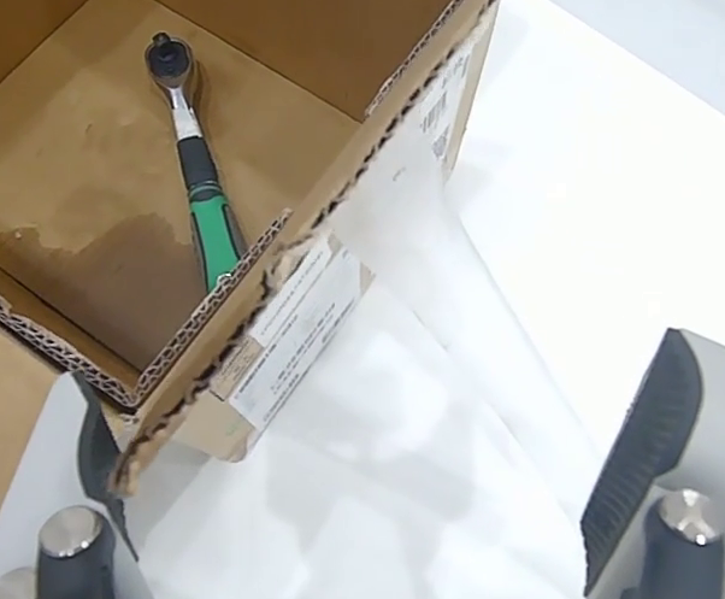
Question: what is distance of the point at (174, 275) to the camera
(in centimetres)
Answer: around 36.5 cm

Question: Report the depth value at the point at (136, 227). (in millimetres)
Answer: around 376 mm

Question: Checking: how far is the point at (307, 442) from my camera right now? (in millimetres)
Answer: around 335 mm

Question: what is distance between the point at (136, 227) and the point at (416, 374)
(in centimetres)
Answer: around 20.0 cm

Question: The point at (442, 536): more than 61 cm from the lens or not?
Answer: no

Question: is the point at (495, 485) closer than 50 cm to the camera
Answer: yes

